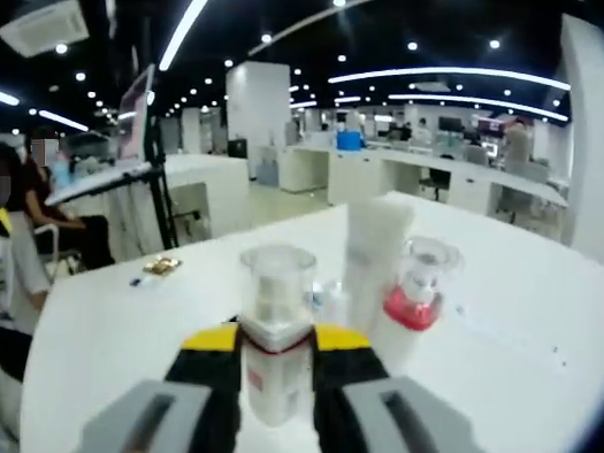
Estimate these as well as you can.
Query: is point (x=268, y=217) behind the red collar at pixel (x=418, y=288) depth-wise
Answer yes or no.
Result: yes
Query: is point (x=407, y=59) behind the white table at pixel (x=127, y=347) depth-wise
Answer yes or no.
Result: yes
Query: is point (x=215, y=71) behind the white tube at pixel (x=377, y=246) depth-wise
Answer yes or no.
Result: yes
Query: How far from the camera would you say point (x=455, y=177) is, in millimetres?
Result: 1746 mm
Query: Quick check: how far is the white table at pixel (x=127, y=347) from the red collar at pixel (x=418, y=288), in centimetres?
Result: 32.0 cm
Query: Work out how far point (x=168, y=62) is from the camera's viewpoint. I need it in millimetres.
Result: 2969 mm
